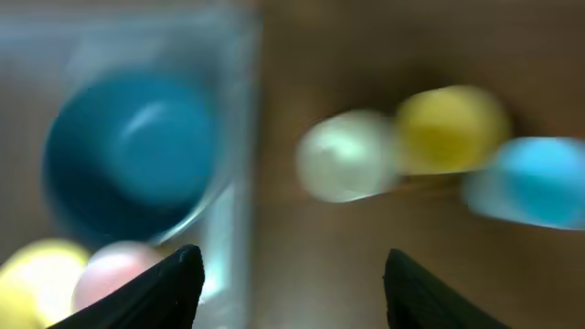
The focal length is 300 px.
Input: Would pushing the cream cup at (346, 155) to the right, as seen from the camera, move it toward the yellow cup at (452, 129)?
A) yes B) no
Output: A
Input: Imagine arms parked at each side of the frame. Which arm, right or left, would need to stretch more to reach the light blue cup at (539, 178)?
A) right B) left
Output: B
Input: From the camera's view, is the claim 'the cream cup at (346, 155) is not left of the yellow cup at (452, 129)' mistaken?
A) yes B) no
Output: A
